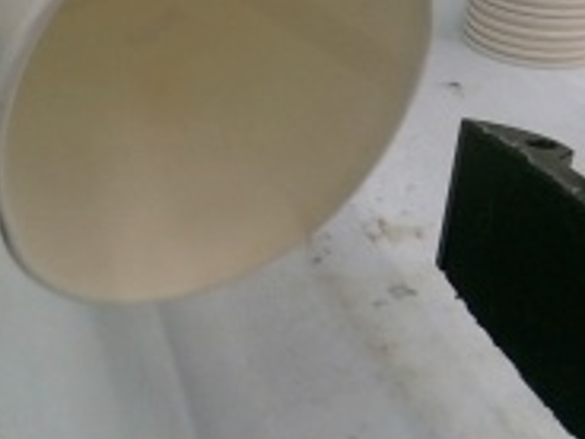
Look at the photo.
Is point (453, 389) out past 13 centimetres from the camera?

Yes.

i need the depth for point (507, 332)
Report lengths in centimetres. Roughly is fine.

Maybe 11 centimetres.

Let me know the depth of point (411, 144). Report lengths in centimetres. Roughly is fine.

Close to 31 centimetres.

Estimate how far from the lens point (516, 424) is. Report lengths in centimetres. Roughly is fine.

Looks like 21 centimetres.

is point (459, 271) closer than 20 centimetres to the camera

Yes.

